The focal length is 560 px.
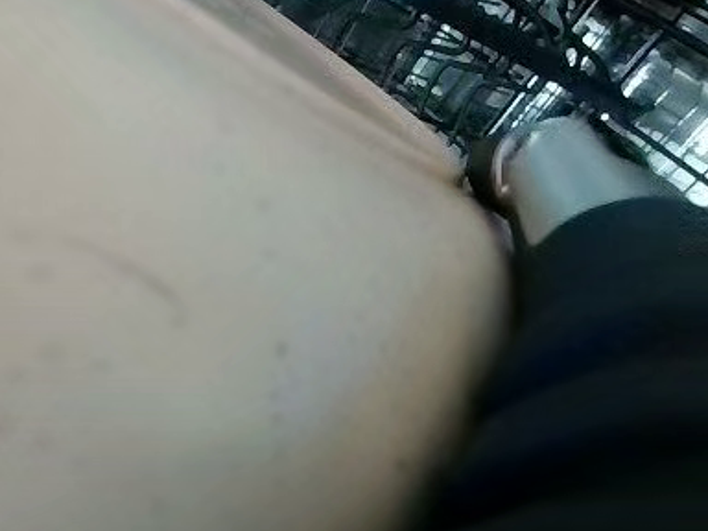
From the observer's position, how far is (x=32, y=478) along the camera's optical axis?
45mm

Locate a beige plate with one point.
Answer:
(67, 301)

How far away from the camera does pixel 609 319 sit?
0.056 metres

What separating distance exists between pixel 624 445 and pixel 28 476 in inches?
1.89

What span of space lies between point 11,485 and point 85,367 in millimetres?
10

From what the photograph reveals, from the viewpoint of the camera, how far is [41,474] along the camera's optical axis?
0.045 meters

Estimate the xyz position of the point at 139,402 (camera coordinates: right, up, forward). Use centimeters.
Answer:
(-1.9, -1.2, 4.9)

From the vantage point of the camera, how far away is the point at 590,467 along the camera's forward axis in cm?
5.1

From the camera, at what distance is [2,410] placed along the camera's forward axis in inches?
1.71

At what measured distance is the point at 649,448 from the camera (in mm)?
49

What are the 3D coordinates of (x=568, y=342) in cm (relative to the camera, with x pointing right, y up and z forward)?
(2.0, -0.7, 5.7)

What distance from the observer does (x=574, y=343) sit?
2.24 inches

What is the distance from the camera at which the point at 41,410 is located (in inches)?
1.77
